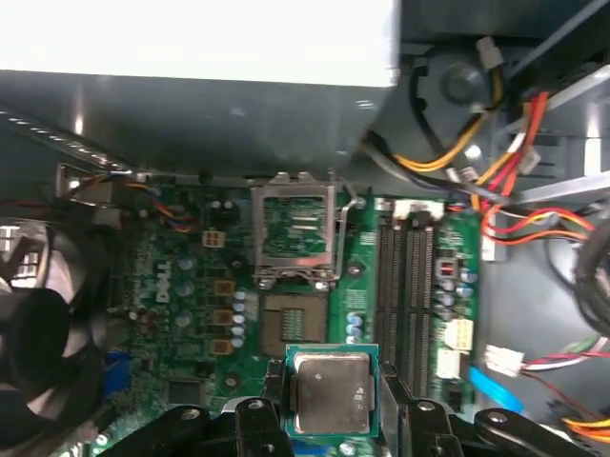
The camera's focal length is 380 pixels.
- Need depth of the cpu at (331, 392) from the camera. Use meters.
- about 0.153 meters
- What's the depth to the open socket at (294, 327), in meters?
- about 0.239 meters
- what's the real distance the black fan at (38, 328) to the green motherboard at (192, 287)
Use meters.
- about 0.103 meters
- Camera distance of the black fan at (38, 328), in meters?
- about 0.141 meters
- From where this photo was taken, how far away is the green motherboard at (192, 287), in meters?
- about 0.240 meters
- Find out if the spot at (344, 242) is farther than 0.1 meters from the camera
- yes
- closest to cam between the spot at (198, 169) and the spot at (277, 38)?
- the spot at (277, 38)
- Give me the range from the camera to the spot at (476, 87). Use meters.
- about 0.256 meters
